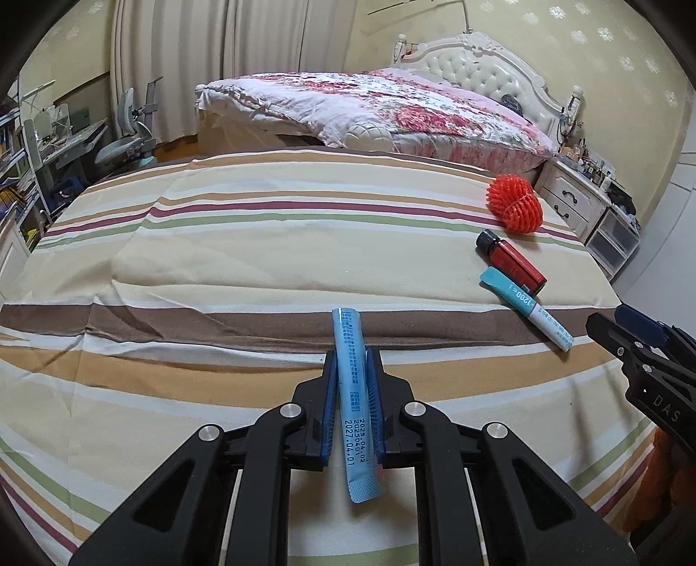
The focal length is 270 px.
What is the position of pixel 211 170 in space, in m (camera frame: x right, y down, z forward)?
(-0.170, -0.148, 0.266)

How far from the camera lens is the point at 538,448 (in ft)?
0.364

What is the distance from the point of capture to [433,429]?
64 mm

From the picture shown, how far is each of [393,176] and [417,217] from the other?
83 mm

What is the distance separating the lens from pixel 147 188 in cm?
23.7

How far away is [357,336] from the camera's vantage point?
120 millimetres

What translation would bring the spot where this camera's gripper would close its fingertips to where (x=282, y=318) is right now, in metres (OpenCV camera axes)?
(-0.040, -0.020, 0.021)

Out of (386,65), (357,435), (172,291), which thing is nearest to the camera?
(357,435)

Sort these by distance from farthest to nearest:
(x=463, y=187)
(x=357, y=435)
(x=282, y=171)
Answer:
1. (x=463, y=187)
2. (x=282, y=171)
3. (x=357, y=435)

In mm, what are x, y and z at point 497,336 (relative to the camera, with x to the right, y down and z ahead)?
(99, 30, 161)

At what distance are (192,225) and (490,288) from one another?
25.3cm

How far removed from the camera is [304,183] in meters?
0.256

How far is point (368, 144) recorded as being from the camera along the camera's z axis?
16.31 inches

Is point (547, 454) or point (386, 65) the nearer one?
point (547, 454)

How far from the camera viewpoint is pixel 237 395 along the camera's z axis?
0.119 meters

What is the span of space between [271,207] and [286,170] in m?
0.079

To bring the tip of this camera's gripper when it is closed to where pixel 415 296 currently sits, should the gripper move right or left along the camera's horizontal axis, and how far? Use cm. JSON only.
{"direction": "right", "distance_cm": 4.2}

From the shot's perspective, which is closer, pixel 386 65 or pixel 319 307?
pixel 319 307

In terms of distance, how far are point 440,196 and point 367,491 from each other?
11.12 inches

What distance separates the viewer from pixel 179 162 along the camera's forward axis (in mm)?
285

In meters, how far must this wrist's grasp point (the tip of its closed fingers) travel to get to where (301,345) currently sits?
0.030

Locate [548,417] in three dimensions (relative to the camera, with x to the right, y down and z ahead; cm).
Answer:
(12.7, 8.1, 12.4)

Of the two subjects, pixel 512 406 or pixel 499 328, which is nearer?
pixel 512 406

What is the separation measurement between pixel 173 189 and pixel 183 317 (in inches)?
7.36

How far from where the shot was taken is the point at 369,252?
19.7cm

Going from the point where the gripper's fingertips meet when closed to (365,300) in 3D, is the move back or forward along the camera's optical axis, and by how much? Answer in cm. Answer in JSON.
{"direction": "forward", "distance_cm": 3.7}

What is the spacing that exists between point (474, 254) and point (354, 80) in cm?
150.6
